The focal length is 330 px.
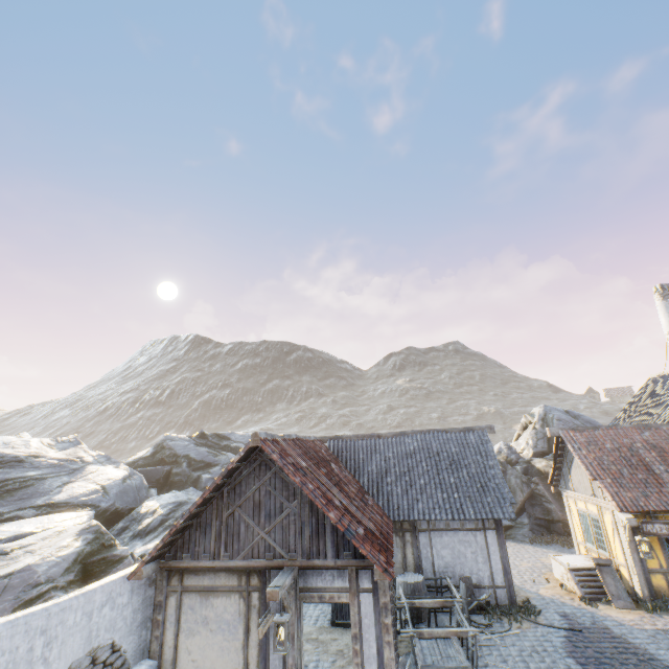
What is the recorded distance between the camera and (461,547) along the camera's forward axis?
12234 millimetres

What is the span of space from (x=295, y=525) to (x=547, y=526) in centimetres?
1833

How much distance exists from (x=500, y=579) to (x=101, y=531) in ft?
46.8

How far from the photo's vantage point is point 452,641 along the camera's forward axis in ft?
31.6

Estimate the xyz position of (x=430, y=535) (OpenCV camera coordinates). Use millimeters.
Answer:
(3563, 7496, 12461)

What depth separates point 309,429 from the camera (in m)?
74.9

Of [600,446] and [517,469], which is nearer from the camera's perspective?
[600,446]

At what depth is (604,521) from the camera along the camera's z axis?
1290 centimetres

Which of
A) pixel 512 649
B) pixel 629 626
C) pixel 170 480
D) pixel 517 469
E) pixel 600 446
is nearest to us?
pixel 512 649

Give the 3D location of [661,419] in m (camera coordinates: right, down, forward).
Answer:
(16.85, 4.39, 17.25)

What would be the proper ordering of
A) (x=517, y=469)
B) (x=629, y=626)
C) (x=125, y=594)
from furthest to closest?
(x=517, y=469) → (x=629, y=626) → (x=125, y=594)

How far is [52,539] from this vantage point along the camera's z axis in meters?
11.1

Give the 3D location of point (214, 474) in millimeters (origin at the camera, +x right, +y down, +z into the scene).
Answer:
(-8666, 10104, 24219)

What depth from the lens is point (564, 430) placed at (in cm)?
1486

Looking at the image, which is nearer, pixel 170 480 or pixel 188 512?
pixel 188 512

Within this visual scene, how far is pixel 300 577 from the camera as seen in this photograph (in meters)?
8.08

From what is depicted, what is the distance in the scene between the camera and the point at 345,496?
987 centimetres

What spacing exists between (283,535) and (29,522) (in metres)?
13.2

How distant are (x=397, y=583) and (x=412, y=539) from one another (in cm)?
165

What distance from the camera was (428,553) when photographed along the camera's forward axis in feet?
40.5

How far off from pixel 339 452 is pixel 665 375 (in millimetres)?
20904

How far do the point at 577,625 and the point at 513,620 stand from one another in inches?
70.7
